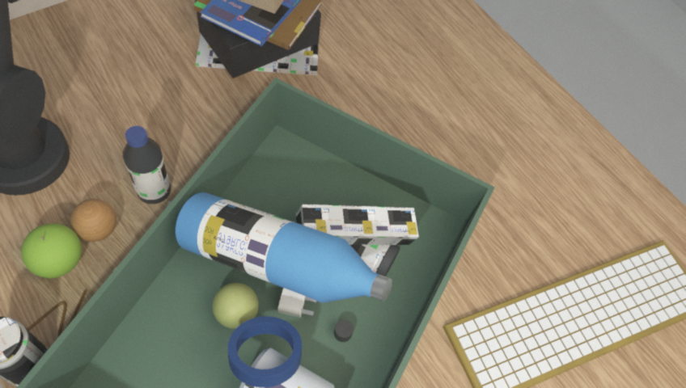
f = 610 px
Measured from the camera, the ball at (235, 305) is 86.8 cm away.
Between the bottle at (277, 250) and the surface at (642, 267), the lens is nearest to the bottle at (277, 250).
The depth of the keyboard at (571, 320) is 96.5 cm.
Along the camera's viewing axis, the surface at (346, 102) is 116.0 cm out.
